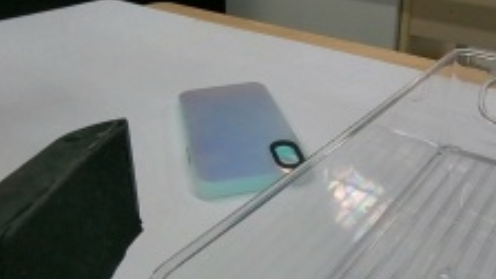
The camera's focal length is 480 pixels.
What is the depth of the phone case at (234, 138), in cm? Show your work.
Real span ≈ 7.2 cm
Endpoints: (189, 146), (291, 129)
Apparent span = √((291 - 189)² + (146 - 129)²) = 103 px
Depth = focal length × real span / apparent span = 480 × 7.2 / 103 = 33.6 cm
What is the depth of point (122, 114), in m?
0.383
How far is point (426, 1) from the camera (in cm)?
156.5
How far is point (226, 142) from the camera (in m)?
0.323
